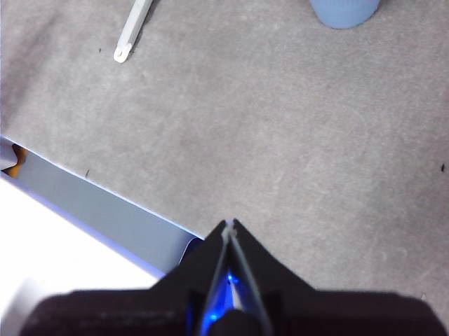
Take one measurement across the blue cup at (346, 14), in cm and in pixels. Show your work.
Physical size ≈ 4.7 cm
Opposite edges: (316, 14), (372, 14)
Size in the image = 372 − 316 = 56 px
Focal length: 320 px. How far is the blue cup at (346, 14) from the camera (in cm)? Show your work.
Depth = focal length × physical size ÷ size in the image = 320 × 4.7 ÷ 56 = 26.9 cm
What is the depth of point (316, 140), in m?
0.276
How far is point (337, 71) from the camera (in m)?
0.280
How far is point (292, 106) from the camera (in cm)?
29.0
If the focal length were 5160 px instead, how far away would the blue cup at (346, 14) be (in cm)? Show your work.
Depth = focal length × physical size ÷ size in the image = 5160 × 4.7 ÷ 56 = 433.1 cm
